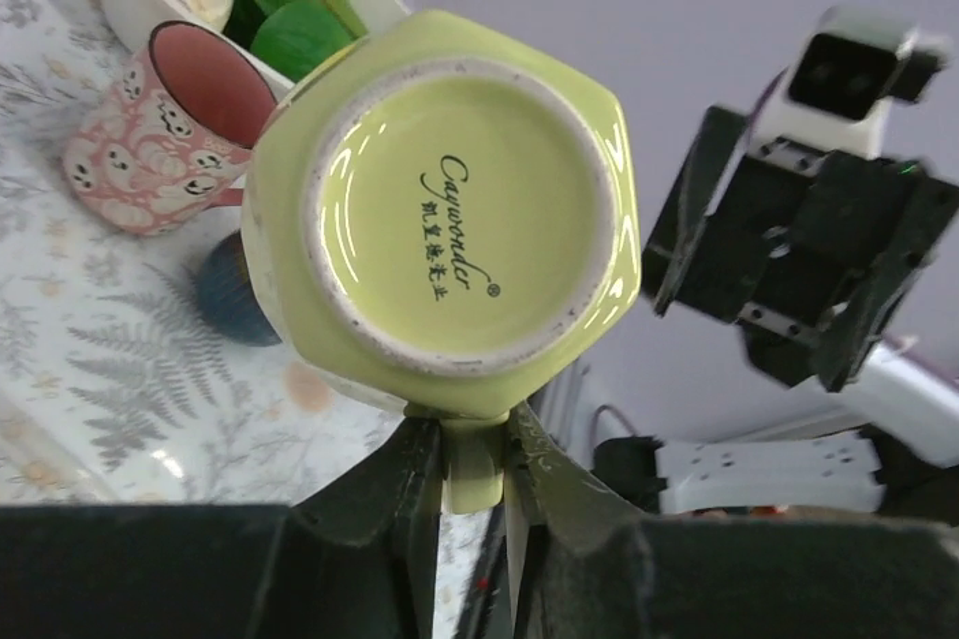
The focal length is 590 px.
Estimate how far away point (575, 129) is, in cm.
9.0
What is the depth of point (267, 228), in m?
0.09
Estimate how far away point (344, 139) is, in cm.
8.9
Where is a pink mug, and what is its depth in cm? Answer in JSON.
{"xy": [156, 156], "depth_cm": 34.2}
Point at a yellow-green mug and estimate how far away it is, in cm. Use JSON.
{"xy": [441, 208], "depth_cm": 9.3}
